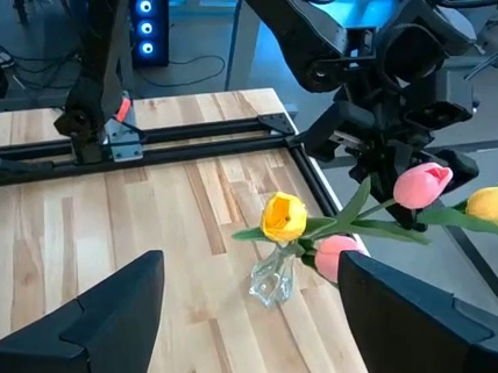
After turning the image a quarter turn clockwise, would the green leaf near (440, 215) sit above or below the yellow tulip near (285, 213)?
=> below
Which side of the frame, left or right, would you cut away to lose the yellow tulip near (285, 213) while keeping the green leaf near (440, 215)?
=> left
